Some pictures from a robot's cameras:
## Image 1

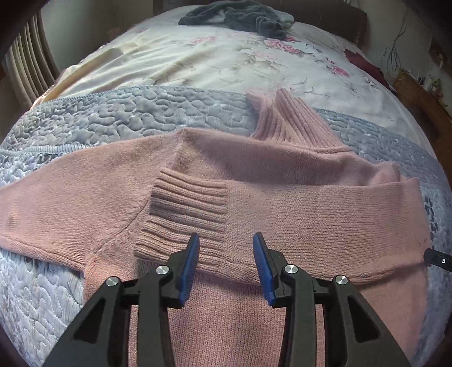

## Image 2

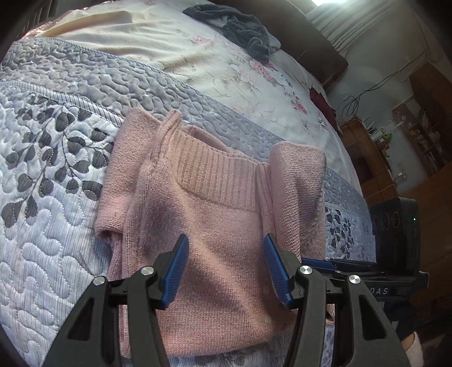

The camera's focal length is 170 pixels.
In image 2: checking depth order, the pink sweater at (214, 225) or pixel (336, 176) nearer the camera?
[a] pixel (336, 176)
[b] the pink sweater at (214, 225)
[b]

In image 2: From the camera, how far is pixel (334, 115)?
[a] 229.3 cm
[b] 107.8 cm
[b]

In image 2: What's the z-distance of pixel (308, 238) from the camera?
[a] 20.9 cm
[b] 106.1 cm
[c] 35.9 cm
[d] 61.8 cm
[a]

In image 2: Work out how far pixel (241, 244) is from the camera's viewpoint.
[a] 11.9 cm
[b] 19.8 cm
[b]

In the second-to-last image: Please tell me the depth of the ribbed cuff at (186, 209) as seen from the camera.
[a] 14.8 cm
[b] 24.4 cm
[a]

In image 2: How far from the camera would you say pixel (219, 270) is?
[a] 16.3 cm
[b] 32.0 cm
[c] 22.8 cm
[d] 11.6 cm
[a]

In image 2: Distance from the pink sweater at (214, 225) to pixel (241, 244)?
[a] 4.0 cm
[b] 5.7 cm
[a]

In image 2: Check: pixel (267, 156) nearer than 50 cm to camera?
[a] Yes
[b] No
[a]

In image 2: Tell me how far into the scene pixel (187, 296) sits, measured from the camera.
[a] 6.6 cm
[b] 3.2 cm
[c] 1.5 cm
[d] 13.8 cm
[d]

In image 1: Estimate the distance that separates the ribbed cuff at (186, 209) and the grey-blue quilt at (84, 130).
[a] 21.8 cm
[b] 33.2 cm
[a]

